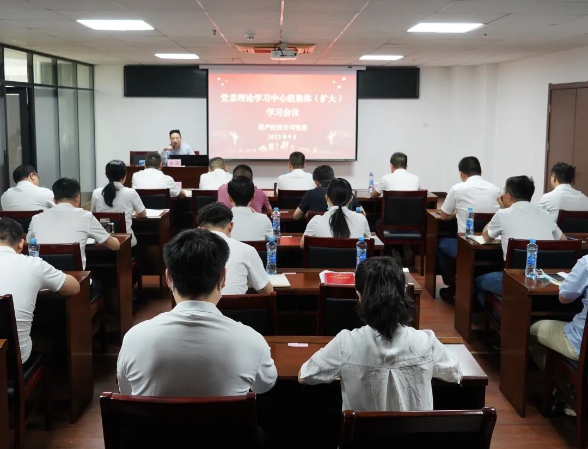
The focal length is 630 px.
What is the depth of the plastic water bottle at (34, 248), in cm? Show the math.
Edges: (33, 237), (33, 257)
Physical span ≈ 11.6 cm
Apparent span = 257 - 237 = 20 px
Depth = focal length * physical span / apparent span = 630 * 11.6 / 20 = 365.4 cm
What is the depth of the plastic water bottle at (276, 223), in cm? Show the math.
Edges: (275, 207), (277, 242)
Physical span ≈ 30.8 cm
Apparent span = sqrt((277 - 275)^2 + (242 - 207)^2) = 35 px
Depth = focal length * physical span / apparent span = 630 * 30.8 / 35 = 554.4 cm
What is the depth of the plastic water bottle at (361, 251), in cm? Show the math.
Edges: (362, 235), (357, 267)
Physical span ≈ 19.9 cm
Apparent span = sqrt((362 - 357)^2 + (267 - 235)^2) = 32 px
Depth = focal length * physical span / apparent span = 630 * 19.9 / 32 = 391.8 cm
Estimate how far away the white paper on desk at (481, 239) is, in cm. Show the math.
Edges: (468, 238), (500, 239)
Physical span ≈ 23.6 cm
Apparent span = sqrt((500 - 468)^2 + (239 - 238)^2) = 32 px
Depth = focal length * physical span / apparent span = 630 * 23.6 / 32 = 464.6 cm
